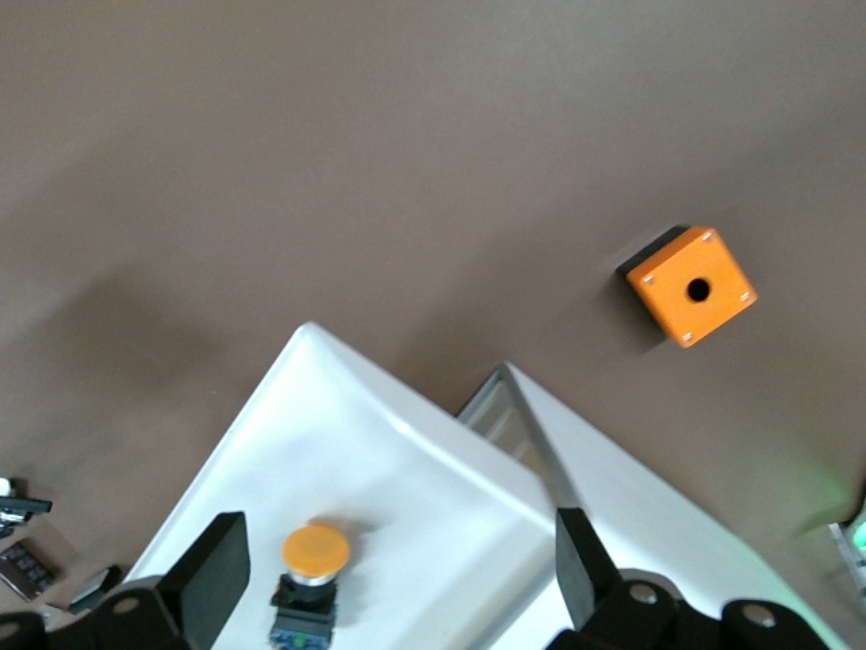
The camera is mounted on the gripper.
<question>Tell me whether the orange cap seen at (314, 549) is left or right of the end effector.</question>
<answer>left</answer>
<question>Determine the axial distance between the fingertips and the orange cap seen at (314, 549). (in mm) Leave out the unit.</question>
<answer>127</answer>
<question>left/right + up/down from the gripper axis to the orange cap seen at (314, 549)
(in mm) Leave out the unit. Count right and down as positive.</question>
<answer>(-58, 83)</answer>
